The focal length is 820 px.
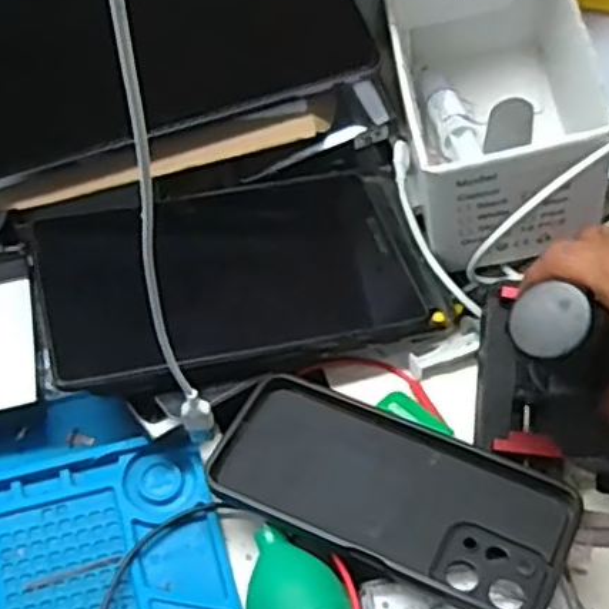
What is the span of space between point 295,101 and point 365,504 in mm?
234

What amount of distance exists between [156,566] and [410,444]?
14.7 centimetres

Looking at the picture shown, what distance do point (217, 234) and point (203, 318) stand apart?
0.191 feet

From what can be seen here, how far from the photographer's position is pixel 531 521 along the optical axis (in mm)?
391

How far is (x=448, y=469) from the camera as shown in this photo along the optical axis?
1.353 feet

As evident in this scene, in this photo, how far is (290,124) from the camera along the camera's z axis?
1.618ft

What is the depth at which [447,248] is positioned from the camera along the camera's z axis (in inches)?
19.04

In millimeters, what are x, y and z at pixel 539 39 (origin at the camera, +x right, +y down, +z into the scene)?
(152, -171, 578)

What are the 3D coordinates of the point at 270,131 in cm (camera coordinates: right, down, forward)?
(-2.2, -9.8, 49.0)

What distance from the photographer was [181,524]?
1.380ft

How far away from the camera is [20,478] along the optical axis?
0.430m

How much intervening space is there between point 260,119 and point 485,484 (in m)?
0.238

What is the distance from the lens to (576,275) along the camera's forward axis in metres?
0.380

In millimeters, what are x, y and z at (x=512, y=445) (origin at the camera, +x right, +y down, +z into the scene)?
(106, 74, 427)

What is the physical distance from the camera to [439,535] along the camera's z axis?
383 mm

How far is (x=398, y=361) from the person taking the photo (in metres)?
0.483

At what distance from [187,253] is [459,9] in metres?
0.232

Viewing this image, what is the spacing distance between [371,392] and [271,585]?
0.138 meters
